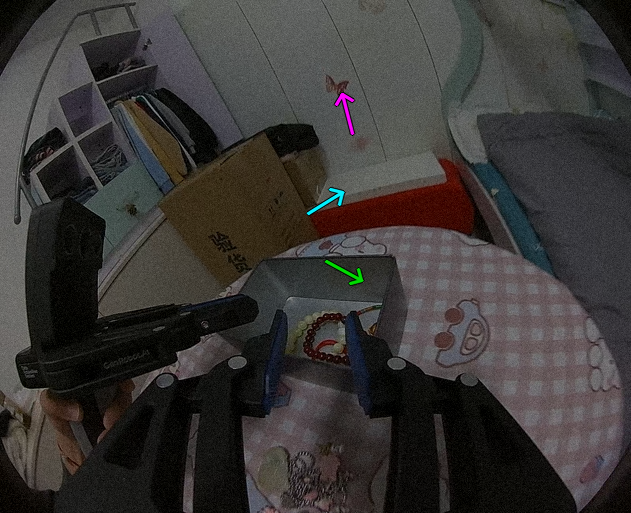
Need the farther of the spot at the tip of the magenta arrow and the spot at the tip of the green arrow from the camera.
The spot at the tip of the magenta arrow
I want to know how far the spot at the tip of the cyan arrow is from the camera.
Around 115.1 centimeters
